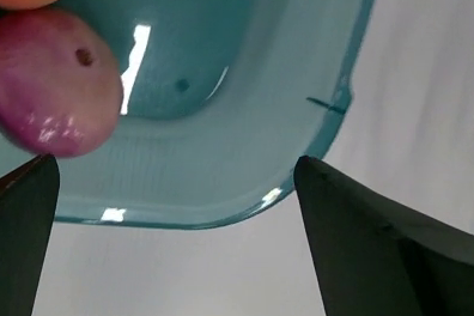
### Measured horizontally, which side edge of the photo is a shorter distance from the purple onion: left or right?
left

### In the camera view, which side of the purple onion, left or right, faces away from the gripper?
left

